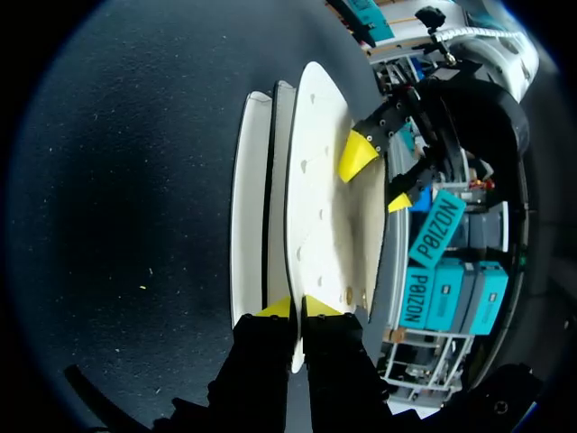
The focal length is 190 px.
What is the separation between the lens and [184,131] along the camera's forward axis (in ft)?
0.29

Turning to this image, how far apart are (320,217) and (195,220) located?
0.08m

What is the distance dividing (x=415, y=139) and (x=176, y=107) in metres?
2.79

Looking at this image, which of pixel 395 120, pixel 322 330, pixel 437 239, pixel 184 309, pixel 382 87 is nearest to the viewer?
pixel 322 330

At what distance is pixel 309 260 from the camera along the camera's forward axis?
0.11 metres

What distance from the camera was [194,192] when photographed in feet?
0.32

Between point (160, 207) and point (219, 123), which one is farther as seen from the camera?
point (219, 123)

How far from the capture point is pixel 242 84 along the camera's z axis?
11.6 centimetres

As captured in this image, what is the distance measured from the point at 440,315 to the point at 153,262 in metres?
1.09

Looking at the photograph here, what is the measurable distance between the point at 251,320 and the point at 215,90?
14.3 cm

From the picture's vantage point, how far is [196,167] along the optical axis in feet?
0.32

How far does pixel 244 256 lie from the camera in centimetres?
12.0

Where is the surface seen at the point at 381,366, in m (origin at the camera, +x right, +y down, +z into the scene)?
(1.460, 2.521, 2.449)

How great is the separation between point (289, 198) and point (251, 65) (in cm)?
13.5

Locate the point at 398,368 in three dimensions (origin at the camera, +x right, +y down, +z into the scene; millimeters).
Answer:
(1638, 2394, 2172)

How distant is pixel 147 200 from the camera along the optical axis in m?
0.07

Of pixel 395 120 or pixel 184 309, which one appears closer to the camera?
pixel 184 309

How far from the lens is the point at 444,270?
27.17 inches

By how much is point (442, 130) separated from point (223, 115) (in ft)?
0.55

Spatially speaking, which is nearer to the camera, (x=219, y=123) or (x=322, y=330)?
(x=322, y=330)

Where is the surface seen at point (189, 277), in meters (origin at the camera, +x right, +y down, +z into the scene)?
(-0.063, 0.031, 0.095)

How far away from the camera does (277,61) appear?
0.14m

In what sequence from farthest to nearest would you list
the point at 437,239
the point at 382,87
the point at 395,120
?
the point at 382,87 > the point at 437,239 > the point at 395,120
